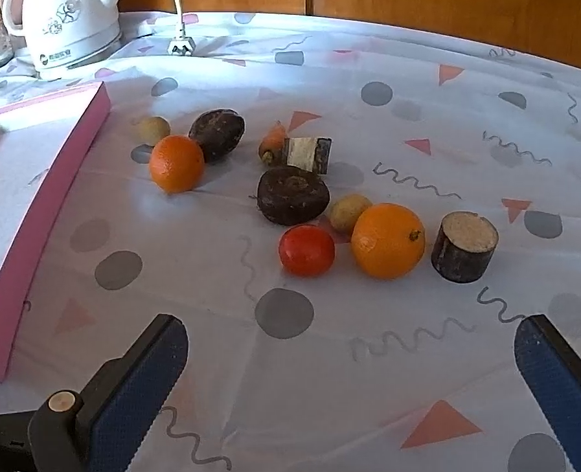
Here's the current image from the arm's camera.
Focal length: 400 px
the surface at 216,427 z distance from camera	15.9 cm
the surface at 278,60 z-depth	37.4 cm
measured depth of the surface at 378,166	28.9 cm
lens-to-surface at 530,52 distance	39.8 cm
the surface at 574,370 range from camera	6.9 cm
